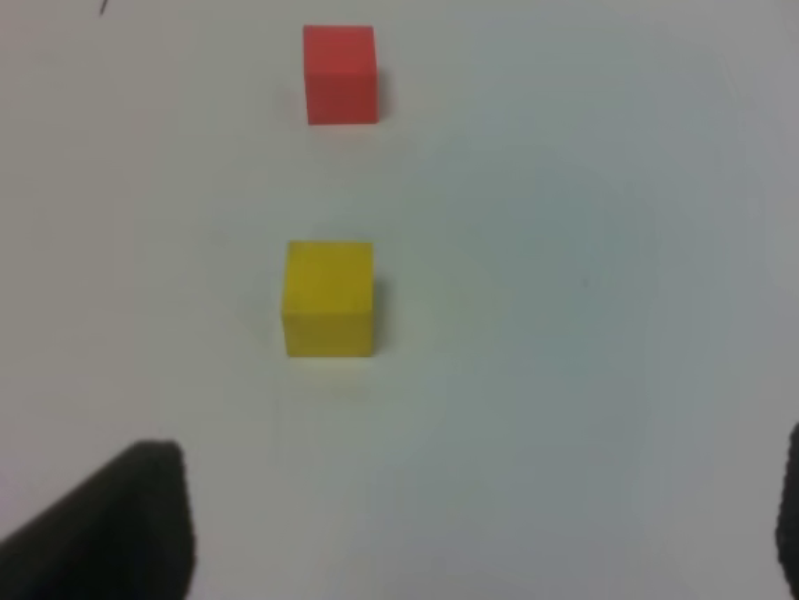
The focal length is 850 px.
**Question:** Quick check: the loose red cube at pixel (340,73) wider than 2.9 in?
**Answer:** no

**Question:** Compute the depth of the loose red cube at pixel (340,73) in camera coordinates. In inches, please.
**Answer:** Close to 18.7 in.

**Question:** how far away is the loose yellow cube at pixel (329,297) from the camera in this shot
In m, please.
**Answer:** 0.383 m or so.

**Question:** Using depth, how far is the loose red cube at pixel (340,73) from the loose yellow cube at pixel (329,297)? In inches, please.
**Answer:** 6.0 in or so.

